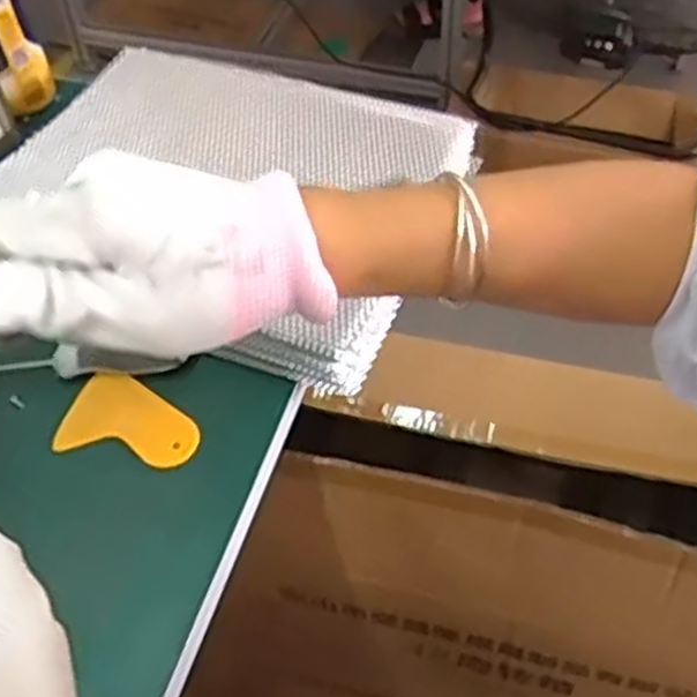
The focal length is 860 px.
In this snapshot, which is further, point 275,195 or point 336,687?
point 336,687

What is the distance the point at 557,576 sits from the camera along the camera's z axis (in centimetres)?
61.7

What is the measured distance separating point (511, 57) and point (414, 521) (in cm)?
132.5

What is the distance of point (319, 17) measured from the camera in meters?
2.051

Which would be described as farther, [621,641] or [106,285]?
[621,641]

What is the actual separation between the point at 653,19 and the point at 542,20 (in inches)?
7.56

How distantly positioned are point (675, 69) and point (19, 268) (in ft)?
6.576

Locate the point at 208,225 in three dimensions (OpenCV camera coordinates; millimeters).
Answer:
(-45, -40, 276)

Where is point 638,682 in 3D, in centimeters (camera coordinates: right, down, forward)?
(22.3, 25.4, 67.8)

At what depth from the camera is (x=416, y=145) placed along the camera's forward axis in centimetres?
71.1

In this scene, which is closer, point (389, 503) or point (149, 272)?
point (149, 272)

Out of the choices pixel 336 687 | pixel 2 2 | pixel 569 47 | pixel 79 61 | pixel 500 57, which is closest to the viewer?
pixel 2 2

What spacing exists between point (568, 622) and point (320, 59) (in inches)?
57.16

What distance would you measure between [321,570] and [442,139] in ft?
1.181

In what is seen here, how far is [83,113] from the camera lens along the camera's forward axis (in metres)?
0.724

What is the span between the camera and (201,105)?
746 millimetres

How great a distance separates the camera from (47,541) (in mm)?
526

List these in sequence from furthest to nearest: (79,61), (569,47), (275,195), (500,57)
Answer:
(79,61) → (500,57) → (569,47) → (275,195)

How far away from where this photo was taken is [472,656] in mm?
729

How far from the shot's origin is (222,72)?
0.737 metres

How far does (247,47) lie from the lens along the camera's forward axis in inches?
74.89

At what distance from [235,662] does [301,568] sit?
0.894 feet

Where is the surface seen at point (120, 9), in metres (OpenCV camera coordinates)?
(-0.619, -0.919, 2.266)
